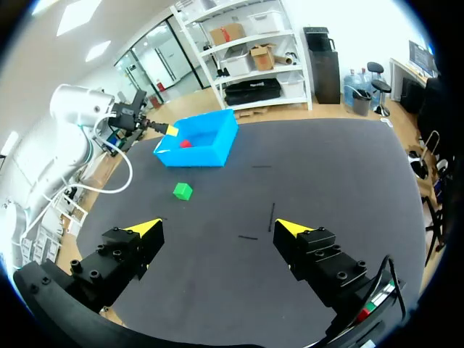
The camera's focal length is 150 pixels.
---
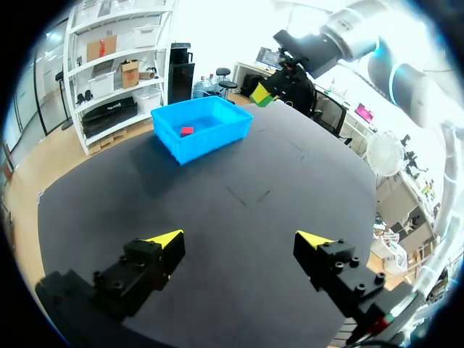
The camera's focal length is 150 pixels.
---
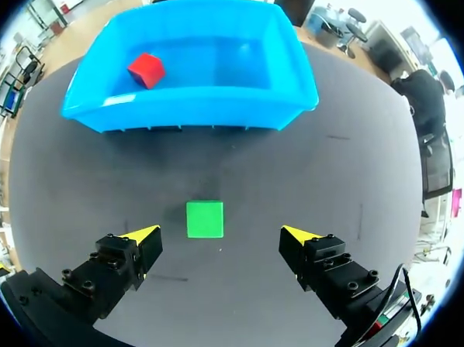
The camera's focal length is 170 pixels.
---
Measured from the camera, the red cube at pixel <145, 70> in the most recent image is 133mm away.
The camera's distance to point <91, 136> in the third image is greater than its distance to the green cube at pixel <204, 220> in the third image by 22mm.
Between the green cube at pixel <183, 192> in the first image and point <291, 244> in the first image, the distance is 301mm.
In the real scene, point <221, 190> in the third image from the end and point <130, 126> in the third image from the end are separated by 274mm, point to point.
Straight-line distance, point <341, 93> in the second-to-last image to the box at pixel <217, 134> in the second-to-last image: 3009mm.
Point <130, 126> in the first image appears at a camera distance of 324mm.
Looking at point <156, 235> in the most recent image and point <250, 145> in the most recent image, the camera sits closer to point <156, 235> in the most recent image.
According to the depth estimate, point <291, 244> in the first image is 79mm from the camera.
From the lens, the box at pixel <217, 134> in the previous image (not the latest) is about 337mm away.
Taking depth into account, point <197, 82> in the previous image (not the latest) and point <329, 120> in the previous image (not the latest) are 1820mm apart.
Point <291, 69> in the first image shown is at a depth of 1234mm.
